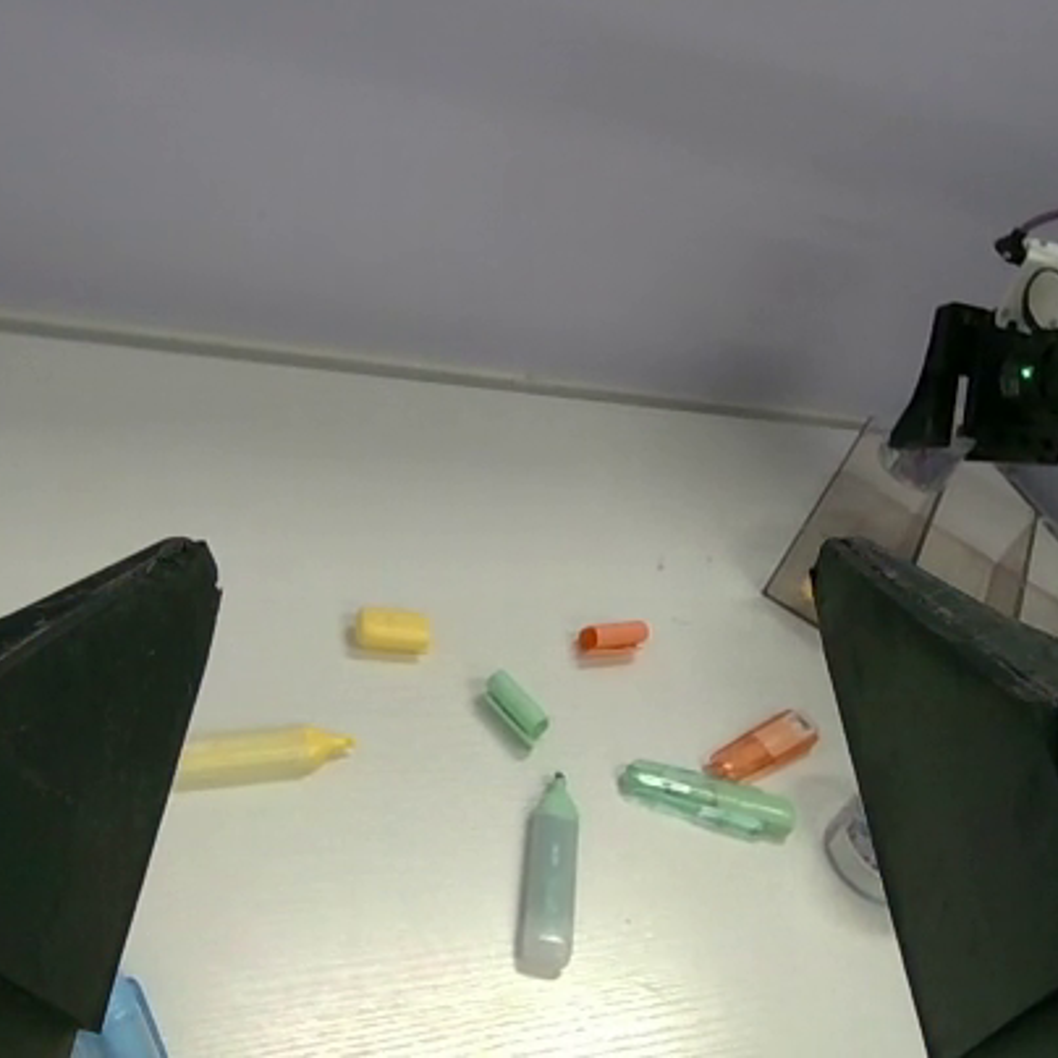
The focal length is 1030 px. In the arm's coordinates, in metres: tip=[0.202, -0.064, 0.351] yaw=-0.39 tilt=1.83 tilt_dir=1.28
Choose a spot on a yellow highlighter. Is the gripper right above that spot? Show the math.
Yellow highlighter: at (273, 755)
Going straight down, the gripper lands: below the image
Offset right in the image ≈ -0.025 m
Offset up in the image ≈ 0.201 m
Image right, in the arm's axes = (cos(yaw), sin(yaw)) = (cos(-0.39), sin(-0.39)) = (0.925, -0.380)
Image up, in the arm's axes = (-sin(yaw), cos(yaw)) = (0.380, 0.925)
Move = offset right * image right + offset up * image up = -0.025 * (0.925, -0.380) + 0.201 * (0.380, 0.925) = (0.053, 0.195) m
Target = tip + move = (0.202, -0.064) + (0.053, 0.195) = (0.255, 0.131) m
Distance to move = sqrt(0.053^2 + 0.195^2) = 0.202 m
Lined up (within 0.02 m)? 0.202 >= 0.02, so no
